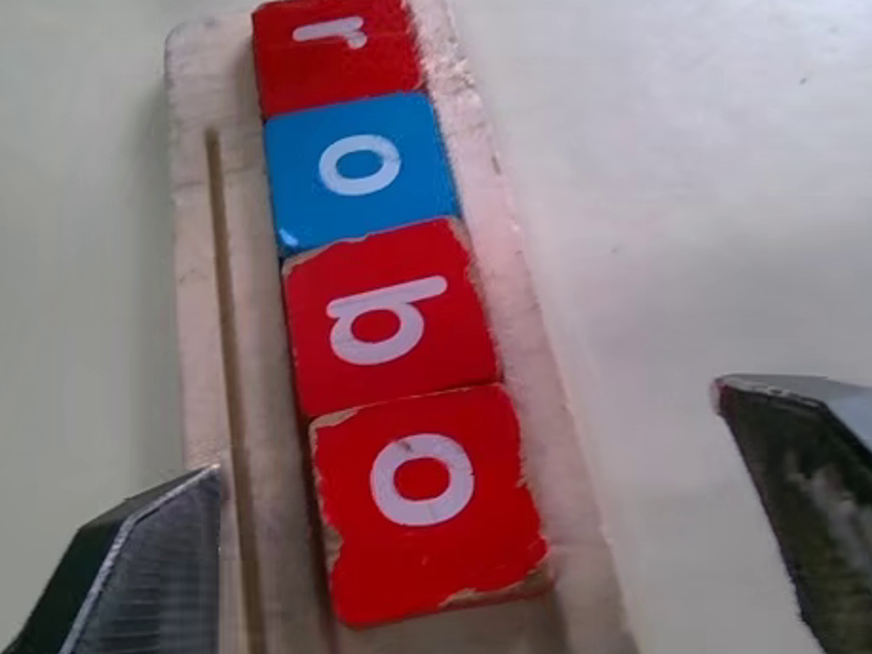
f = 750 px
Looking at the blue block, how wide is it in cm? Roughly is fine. about 3 cm
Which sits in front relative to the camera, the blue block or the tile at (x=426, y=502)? the tile
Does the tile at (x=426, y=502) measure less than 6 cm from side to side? yes
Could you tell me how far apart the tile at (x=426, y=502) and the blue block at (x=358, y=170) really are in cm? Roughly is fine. about 6 cm
